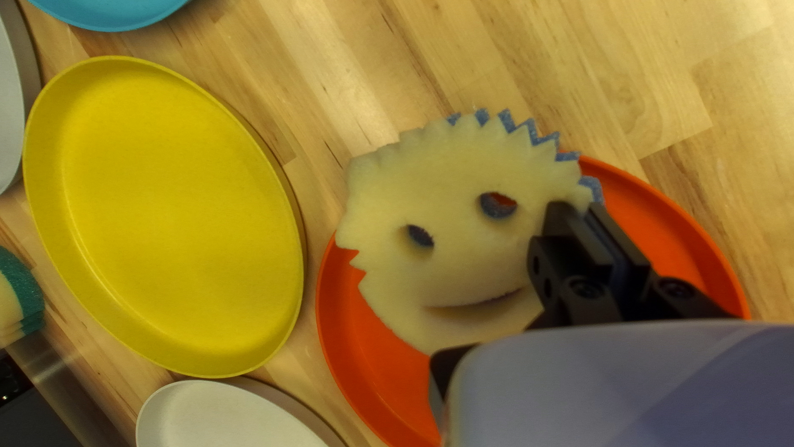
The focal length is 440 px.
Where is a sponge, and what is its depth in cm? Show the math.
Position in the image: (453, 188)
Edges: (362, 279), (580, 174)
Size in pixels = √((580 - 362)² + (279 - 174)²) = 242 px
Physical size ≈ 9.0 cm
Depth = focal length · physical size / size in pixels = 440 · 9.0 / 242 = 16.4 cm
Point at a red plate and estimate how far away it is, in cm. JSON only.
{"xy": [379, 366], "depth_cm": 33.1}
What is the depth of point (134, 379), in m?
0.44
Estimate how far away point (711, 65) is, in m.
0.20
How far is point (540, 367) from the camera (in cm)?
7.2
